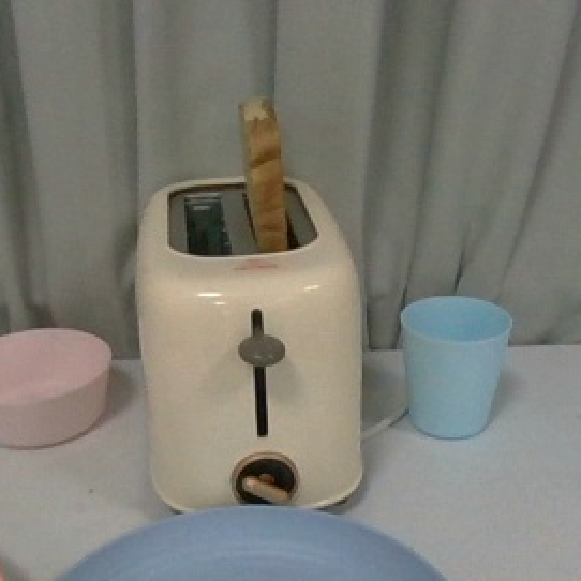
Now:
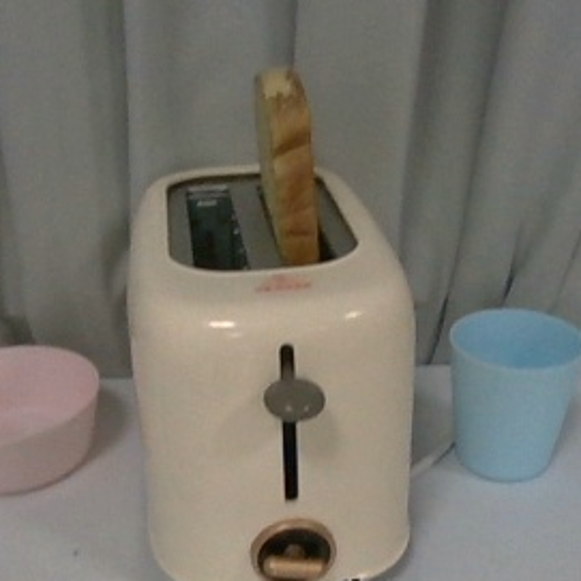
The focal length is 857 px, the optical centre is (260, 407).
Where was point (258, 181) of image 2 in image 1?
[243, 189]
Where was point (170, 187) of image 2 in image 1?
[171, 194]
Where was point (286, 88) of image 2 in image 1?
[261, 114]
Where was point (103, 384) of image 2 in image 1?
[115, 362]
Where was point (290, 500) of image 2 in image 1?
[261, 436]
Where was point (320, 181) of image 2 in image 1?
[290, 187]
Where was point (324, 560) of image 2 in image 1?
[290, 487]
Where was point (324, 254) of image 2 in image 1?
[291, 244]
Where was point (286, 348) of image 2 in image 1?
[256, 312]
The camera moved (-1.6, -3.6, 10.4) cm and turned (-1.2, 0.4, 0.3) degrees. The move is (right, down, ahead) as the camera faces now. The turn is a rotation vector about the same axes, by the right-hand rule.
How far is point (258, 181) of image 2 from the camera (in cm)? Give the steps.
In image 1: (243, 189)
Lens distortion: small
With the camera's turn undone = (243, 189) rotated by (1.2, -0.4, -0.3) degrees = (236, 170)
Shift in x = 236 - 258 = -22 px
Pixels from centre = 236 - 260 = -24 px
Depth = (focal length × move right - pixels from centre × move ahead) / shift = (857 × (-1.6) - (-24) × 10.4) / (-22) = (-1371.2 - (-249.6)) / (-22) = -1121.6 / (-22) = 51.0 cm
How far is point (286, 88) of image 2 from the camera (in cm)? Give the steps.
In image 1: (261, 114)
Lens distortion: small
With the camera's turn undone = (261, 114) rotated by (1.2, -0.4, -0.3) degrees = (253, 94)
Shift in x = 253 - 286 = -33 px
Pixels from centre = 253 - 260 = -7 px
Depth = (focal length × move right - pixels from centre × move ahead) / shift = (857 × (-1.6) - (-7) × 10.4) / (-33) = (-1371.2 - (-72.8)) / (-33) = -1298.4 / (-33) = 39.3 cm
